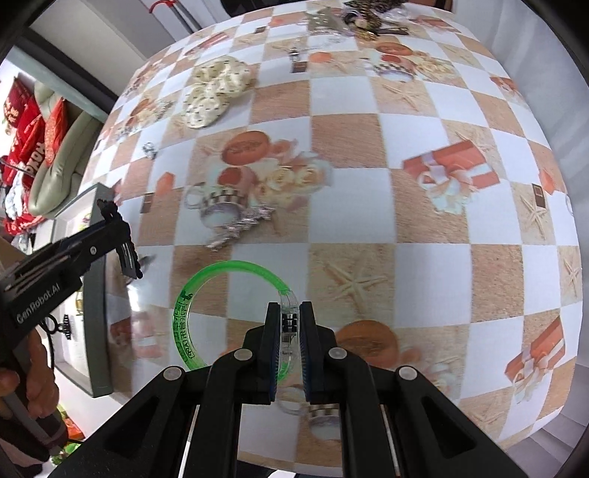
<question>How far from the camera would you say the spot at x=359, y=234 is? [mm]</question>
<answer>170 millimeters</answer>
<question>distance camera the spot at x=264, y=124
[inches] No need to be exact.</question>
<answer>8 inches</answer>
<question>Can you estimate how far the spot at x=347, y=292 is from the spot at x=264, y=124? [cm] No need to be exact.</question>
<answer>18 centimeters</answer>
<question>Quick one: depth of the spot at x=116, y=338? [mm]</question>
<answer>204 millimeters</answer>
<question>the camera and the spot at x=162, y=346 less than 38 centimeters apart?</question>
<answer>Yes</answer>
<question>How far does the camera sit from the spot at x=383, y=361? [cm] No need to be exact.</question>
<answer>14 centimeters</answer>
